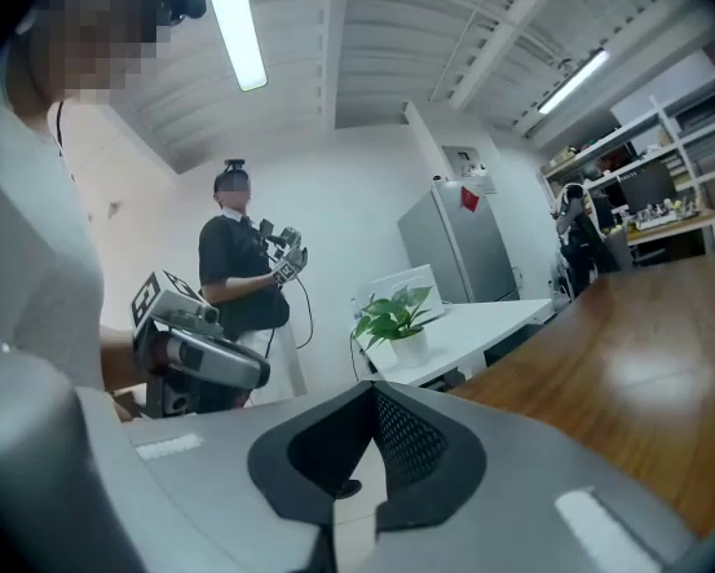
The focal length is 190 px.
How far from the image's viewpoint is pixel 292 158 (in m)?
1.680

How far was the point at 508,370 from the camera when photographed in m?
0.295

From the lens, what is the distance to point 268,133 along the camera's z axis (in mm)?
1698

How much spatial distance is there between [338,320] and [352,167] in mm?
1405

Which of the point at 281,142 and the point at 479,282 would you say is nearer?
the point at 479,282

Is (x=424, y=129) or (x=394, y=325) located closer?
(x=394, y=325)

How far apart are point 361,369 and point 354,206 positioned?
4.509 feet

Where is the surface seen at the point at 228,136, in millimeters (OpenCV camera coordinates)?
(-1435, -1614, 1651)

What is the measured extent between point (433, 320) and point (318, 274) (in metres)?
0.998

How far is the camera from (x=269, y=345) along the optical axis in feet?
2.547

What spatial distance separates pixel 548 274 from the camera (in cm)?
165.4

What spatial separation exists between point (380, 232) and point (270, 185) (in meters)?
1.089

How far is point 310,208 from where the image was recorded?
1625mm

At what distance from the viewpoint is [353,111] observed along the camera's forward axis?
173.2 cm

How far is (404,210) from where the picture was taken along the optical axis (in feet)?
5.534

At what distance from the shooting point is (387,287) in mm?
837

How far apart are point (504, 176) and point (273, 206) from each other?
2400 millimetres

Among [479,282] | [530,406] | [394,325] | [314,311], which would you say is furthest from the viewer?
[314,311]

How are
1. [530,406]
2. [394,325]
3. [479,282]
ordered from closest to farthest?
1. [530,406]
2. [394,325]
3. [479,282]

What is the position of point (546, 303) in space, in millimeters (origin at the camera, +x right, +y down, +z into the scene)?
(598, 51, 462)

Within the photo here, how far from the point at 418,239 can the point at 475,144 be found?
149.8 cm

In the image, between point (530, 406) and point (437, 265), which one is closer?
point (530, 406)

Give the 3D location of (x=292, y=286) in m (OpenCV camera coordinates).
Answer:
(-0.501, -0.001, 1.497)
